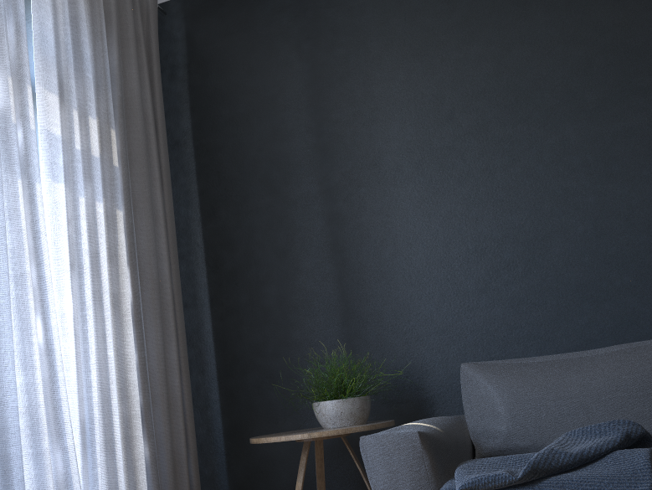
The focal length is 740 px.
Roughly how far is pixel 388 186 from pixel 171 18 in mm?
1567

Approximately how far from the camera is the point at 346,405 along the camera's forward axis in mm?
2881

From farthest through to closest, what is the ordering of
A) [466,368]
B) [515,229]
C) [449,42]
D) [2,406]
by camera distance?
1. [449,42]
2. [515,229]
3. [466,368]
4. [2,406]

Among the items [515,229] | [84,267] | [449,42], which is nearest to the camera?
[84,267]

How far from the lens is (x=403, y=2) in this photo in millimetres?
3611

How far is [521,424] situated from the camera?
9.03 feet

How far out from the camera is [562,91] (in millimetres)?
3307

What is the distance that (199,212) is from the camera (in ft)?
12.4

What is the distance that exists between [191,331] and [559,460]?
6.56ft

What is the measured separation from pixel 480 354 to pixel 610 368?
622mm

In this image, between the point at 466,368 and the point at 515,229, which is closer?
the point at 466,368

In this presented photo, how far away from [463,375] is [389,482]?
0.72 meters

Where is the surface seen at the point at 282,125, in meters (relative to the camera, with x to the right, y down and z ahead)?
(-0.22, -0.60, 3.71)

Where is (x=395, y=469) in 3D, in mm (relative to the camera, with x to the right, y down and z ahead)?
(222, 719, 2365)

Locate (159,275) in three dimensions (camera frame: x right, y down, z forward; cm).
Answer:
(-74, 14, 325)

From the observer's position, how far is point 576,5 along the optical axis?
3.35 metres

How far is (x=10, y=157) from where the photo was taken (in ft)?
7.91

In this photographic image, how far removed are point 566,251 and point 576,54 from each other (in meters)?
0.88

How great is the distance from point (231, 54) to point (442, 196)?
1.36 metres

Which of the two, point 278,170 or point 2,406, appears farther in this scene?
point 278,170

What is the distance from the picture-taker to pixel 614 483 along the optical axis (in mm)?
2136

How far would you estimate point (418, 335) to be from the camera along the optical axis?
3.33m

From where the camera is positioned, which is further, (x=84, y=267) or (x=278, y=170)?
(x=278, y=170)
